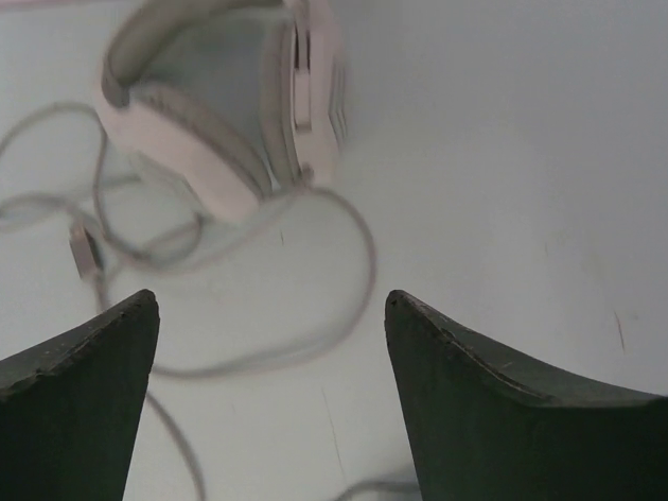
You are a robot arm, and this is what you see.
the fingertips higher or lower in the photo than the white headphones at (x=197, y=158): Lower
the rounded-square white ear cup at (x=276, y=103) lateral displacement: Right: 3 millimetres
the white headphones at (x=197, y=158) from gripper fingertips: 143 millimetres
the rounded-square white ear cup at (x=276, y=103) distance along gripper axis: 159 millimetres
